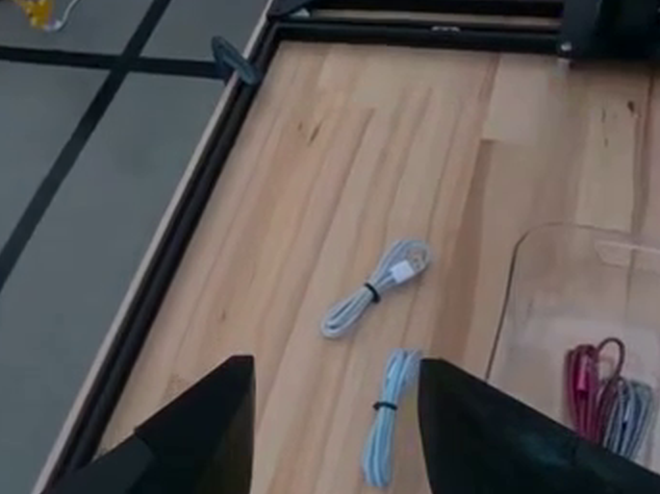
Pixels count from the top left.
measured depth of point (177, 260): 59 cm
line length point (177, 260) to point (574, 112): 41 cm
point (81, 50) → point (303, 24) length: 182 cm
farther target (point (483, 266), point (164, 41)): Point (164, 41)
camera-to-point (81, 50) distance: 226 cm
